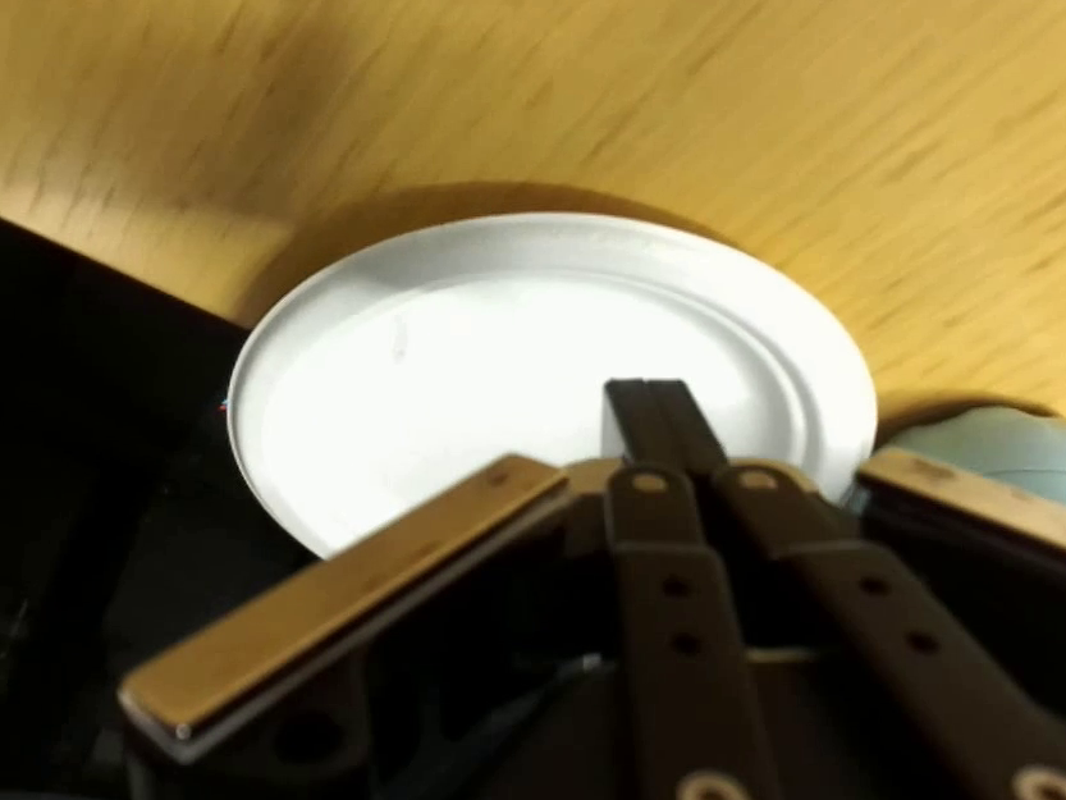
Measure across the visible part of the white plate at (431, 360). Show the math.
True size ≈ 15.2 cm
Edge pixels: (229, 407), (848, 336)
Size in the image = √((848 - 229)² + (407 - 336)²) = 623 px
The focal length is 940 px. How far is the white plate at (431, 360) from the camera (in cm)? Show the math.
Distance from the camera = focal length · true size / size in the image = 940 · 15.2 / 623 = 22.9 cm
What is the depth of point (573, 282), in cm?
21.7
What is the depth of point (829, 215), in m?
0.201
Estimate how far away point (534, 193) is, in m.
0.203
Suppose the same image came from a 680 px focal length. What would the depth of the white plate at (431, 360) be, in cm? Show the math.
Distance from the camera = focal length · true size / size in the image = 680 · 15.2 / 623 = 16.6 cm
